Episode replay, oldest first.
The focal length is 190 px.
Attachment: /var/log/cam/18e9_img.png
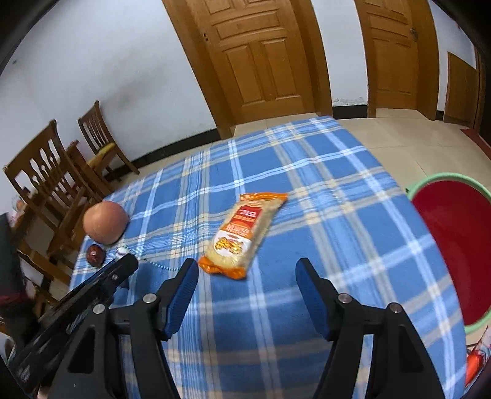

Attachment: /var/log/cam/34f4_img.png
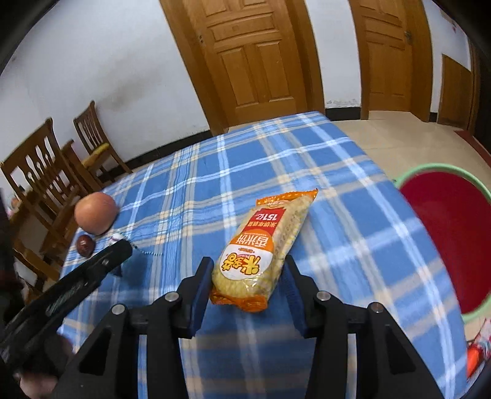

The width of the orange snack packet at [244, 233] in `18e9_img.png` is 4.1 cm.
